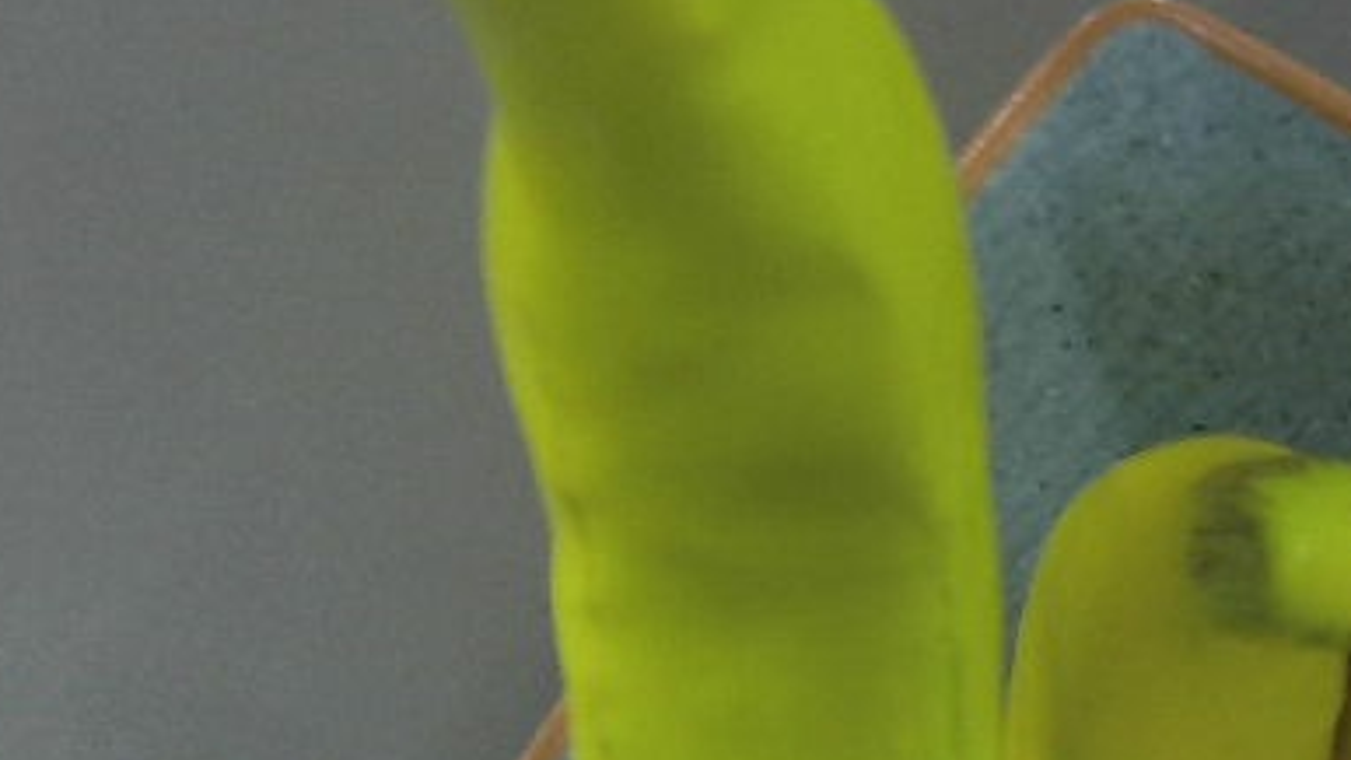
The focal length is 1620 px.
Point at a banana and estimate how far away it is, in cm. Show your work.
Position in the image: (733, 306)
Edge pixels: (524, 424), (978, 341)
Size in pixels = sqrt((978 - 524)**2 + (424 - 341)**2) = 462 px
Actual size ~ 4.0 cm
Distance from the camera = focal length * actual size / size in pixels = 1620 * 4.0 / 462 = 14.0 cm
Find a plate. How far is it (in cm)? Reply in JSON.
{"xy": [1223, 246], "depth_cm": 20.0}
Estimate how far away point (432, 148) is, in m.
0.248
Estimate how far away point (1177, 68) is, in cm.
20.0
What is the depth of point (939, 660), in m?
0.133
